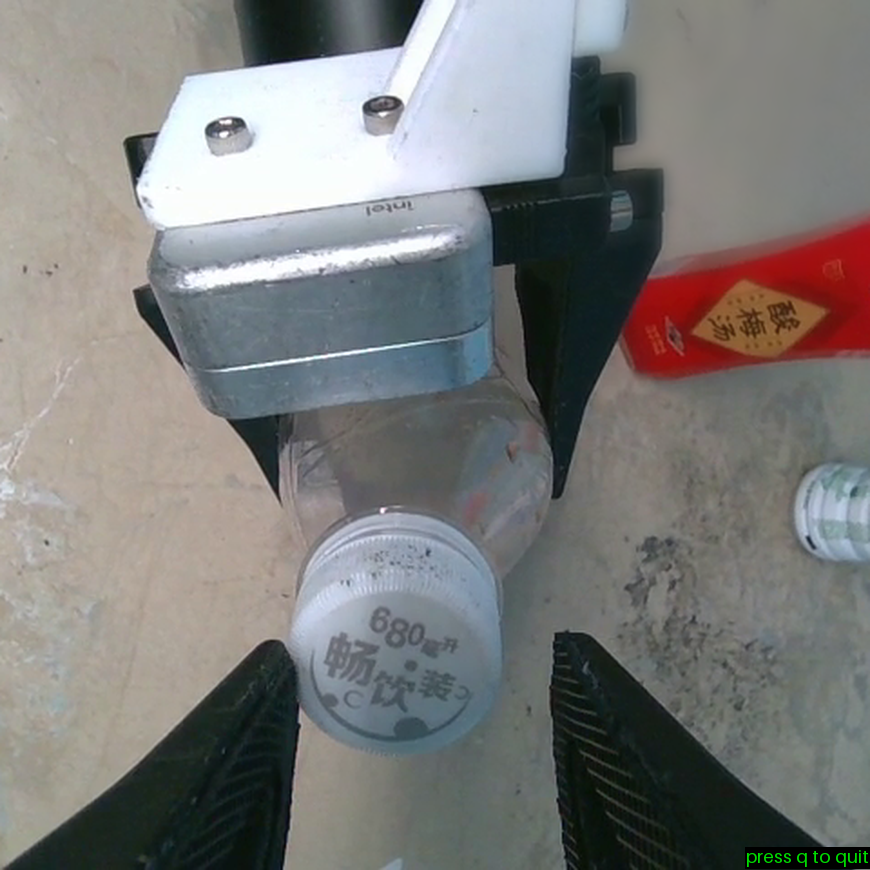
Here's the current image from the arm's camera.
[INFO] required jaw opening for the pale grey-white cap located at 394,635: 28mm
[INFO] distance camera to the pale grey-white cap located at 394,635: 95mm
